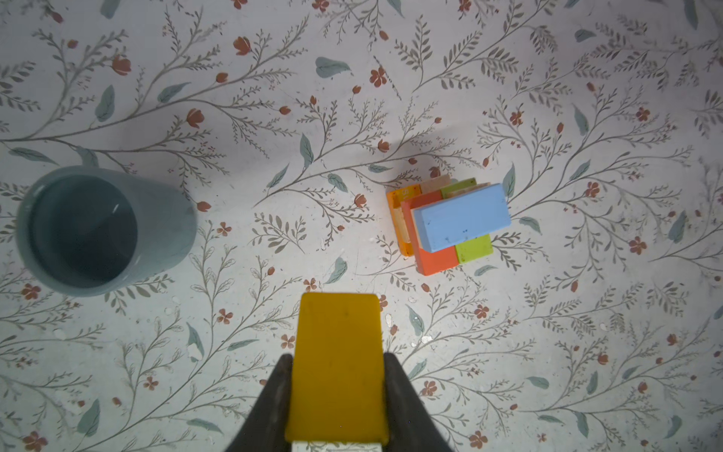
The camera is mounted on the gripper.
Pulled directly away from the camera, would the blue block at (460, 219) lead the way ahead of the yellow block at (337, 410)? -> Yes.
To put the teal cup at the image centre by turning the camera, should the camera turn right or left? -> Left.
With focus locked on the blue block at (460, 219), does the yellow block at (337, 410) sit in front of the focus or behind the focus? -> In front of the focus.
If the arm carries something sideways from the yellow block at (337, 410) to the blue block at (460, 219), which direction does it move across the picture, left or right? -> Right.
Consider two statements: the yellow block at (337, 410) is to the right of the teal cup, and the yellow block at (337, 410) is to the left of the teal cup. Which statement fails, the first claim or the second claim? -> The second claim.
